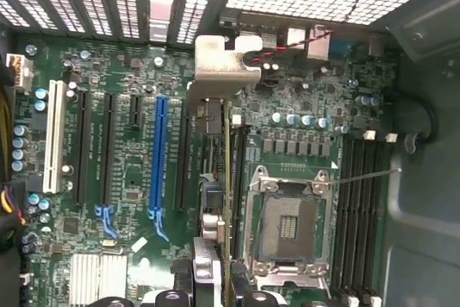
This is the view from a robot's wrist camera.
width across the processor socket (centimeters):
7.7
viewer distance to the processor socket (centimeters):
29.2
